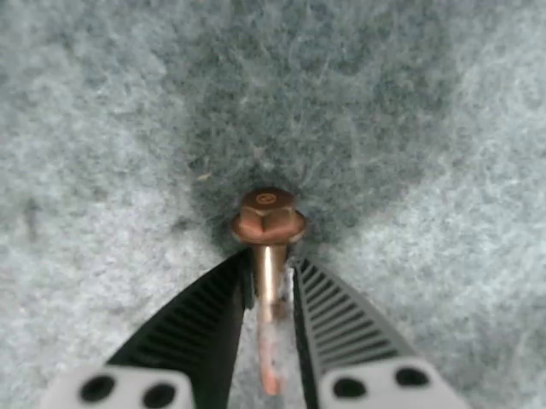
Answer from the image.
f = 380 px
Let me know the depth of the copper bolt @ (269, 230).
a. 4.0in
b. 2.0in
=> a.
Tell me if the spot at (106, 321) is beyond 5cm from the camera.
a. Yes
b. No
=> a.
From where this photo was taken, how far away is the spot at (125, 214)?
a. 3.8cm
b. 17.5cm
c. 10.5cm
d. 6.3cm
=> c.
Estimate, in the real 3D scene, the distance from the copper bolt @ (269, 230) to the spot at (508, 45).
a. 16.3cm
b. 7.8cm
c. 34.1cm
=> b.
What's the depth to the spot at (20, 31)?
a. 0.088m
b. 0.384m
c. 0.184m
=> a.
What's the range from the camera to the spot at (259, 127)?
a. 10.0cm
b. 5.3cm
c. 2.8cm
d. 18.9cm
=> a.
